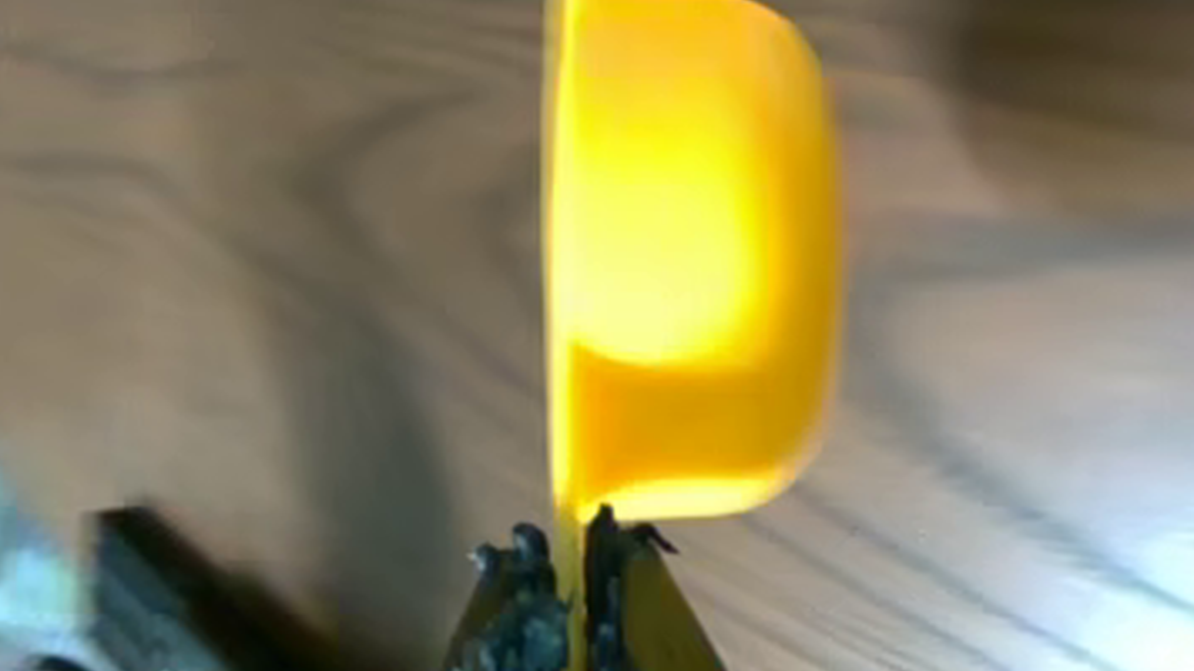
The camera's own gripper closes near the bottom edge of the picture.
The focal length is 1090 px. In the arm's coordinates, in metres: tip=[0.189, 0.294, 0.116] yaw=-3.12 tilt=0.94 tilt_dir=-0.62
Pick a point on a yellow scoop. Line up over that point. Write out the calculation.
Yellow scoop: pixel (692, 139)
Where the gripper would land: (1111, 498)
Offset right in the image ~ 0.004 m
Offset up in the image ~ 0.046 m
Image right, in the arm's axes = (cos(yaw), sin(yaw)) = (cos(-3.12), sin(-3.12)) = (-1.000, -0.022)
Image up, in the arm's axes = (-sin(yaw), cos(yaw)) = (0.022, -1.000)
Move = offset right * image right + offset up * image up = 0.004 * (-1.000, -0.022) + 0.046 * (0.022, -1.000) = (-0.003, -0.046) m
Goal = tip + move = (0.189, 0.294) + (-0.003, -0.046) = (0.186, 0.248) m
Length of the move = sqrt((-0.003)**2 + (-0.046)**2) = 0.046 m
Lined up before moving (within 0.02 m)? 0.046 >= 0.02, so no
